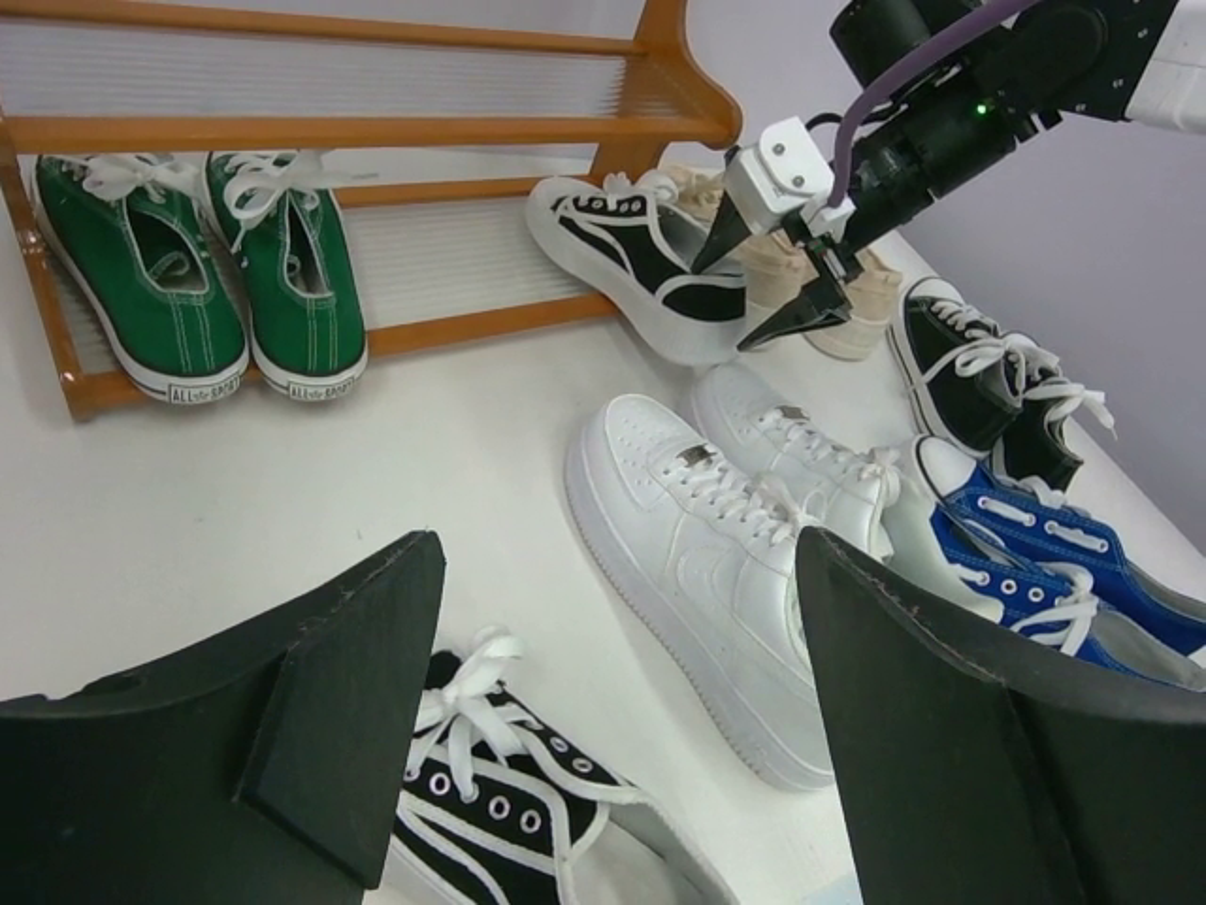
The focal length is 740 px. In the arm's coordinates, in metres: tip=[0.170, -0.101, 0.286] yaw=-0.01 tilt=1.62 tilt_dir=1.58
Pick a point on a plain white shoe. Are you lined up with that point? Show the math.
Plain white shoe: at (764, 434)
Spot straight below the gripper: (458, 842)
Offset right in the picture ~ 0.166 m
Offset up in the picture ~ 0.270 m
Picture right, in the arm's axes = (cos(yaw), sin(yaw)) = (cos(-0.01), sin(-0.01)) = (1.000, -0.010)
Picture up, in the arm's axes = (-sin(yaw), cos(yaw)) = (0.010, 1.000)
Move = offset right * picture right + offset up * picture up = 0.166 * (1.000, -0.010) + 0.270 * (0.010, 1.000) = (0.169, 0.268) m
New position = tip + move = (0.170, -0.101) + (0.169, 0.268) = (0.339, 0.167) m
Distance to move = sqrt(0.169**2 + 0.268**2) = 0.317 m
Lined up (within 0.02 m)? 0.317 >= 0.02, so no
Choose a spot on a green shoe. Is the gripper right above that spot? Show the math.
Green shoe: at (119, 225)
Spot straight below the gripper: (458, 842)
Offset right in the picture ~ -0.246 m
Offset up in the picture ~ 0.288 m
Picture right, in the arm's axes = (cos(yaw), sin(yaw)) = (cos(-0.01), sin(-0.01)) = (1.000, -0.010)
Picture up, in the arm's axes = (-sin(yaw), cos(yaw)) = (0.010, 1.000)
Move = offset right * picture right + offset up * picture up = -0.246 * (1.000, -0.010) + 0.288 * (0.010, 1.000) = (-0.243, 0.290) m
New position = tip + move = (0.170, -0.101) + (-0.243, 0.290) = (-0.073, 0.189) m
Distance to move = sqrt((-0.243)**2 + 0.290**2) = 0.378 m
Lined up (within 0.02 m)? 0.378 >= 0.02, so no
